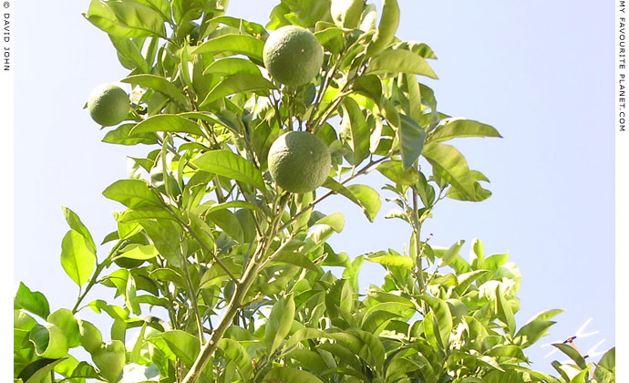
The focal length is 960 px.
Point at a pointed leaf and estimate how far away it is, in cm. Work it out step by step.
Position in the image: (230, 167)
Edges: (199, 157), (263, 181)
Apparent size = √((263 - 199)² + (181 - 157)²) = 68 px
Physical size ≈ 7.8 cm
Depth = focal length · physical size / apparent size = 960 · 7.8 / 68 = 110.1 cm
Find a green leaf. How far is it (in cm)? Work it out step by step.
Position in the image: (238, 87)
Edges: (201, 103), (270, 81)
Apparent size = √((270 - 201)² + (103 - 81)²) = 72 px
Physical size ≈ 8.4 cm
Depth = focal length · physical size / apparent size = 960 · 8.4 / 72 = 112.0 cm
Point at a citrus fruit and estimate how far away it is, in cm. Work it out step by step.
Position in the image: (299, 161)
Edges: (269, 150), (328, 172)
Apparent size = √((328 - 269)² + (172 - 150)²) = 63 px
Physical size ≈ 6.8 cm
Depth = focal length · physical size / apparent size = 960 · 6.8 / 63 = 103.6 cm
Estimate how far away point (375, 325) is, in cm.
134.8
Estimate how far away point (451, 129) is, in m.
1.11
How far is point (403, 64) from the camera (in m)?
1.07
